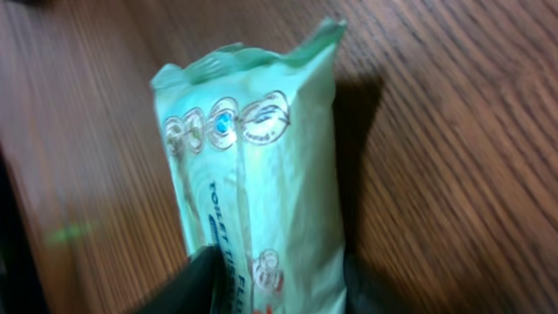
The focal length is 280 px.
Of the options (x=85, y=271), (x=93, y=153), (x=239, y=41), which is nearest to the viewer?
(x=239, y=41)

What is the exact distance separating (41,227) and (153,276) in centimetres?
16.2

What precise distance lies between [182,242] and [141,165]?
0.05 m

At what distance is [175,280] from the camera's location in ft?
0.23

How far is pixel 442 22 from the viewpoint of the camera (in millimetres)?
76

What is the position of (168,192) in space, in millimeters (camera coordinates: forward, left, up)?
(145, 55, -19)

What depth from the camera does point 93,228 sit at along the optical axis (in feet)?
0.64

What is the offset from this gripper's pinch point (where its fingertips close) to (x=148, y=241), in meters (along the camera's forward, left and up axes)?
(0.065, 0.072, -0.014)

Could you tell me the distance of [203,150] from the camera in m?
0.08

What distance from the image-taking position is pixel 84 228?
0.665ft

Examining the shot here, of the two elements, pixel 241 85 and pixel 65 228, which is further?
pixel 65 228

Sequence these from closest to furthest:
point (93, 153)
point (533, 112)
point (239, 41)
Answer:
1. point (533, 112)
2. point (239, 41)
3. point (93, 153)

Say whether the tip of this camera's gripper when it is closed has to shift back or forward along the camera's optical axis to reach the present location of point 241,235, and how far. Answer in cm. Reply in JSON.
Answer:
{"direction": "back", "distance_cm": 1.9}

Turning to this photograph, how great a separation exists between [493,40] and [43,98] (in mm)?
277

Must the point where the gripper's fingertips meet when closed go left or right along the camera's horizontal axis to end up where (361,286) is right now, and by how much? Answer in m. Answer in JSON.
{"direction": "right", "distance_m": 0.022}

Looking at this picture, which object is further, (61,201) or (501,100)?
(61,201)

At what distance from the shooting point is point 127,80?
0.15 m

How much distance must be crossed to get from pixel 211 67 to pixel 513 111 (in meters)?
0.08

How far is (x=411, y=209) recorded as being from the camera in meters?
0.08

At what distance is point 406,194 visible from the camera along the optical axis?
8.5 centimetres

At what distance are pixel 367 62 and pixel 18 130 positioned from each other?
0.31m

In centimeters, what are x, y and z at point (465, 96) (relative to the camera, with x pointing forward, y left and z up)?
(7.5, -5.0, 1.6)

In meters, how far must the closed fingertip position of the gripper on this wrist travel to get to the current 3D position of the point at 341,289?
0.03

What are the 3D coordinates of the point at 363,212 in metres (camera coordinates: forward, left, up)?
(0.092, -0.028, -0.018)

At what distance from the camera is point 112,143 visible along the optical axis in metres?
0.17

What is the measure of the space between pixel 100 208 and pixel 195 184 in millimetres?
139

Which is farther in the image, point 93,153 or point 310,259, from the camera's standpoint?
point 93,153
